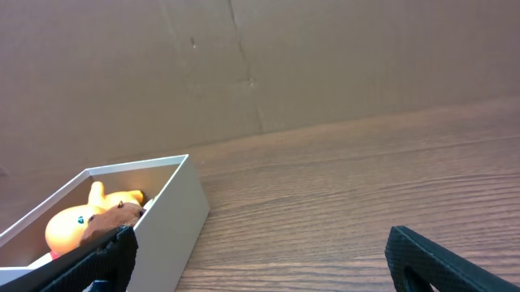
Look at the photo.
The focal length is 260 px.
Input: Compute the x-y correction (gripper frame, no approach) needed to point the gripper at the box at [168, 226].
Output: left by 10.4 centimetres, down by 14.2 centimetres
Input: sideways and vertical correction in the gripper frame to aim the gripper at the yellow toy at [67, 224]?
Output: left by 22.1 centimetres, down by 13.8 centimetres
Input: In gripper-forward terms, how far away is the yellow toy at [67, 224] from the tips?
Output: 16.3 centimetres
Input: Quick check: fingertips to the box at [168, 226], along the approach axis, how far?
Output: 16.5 centimetres
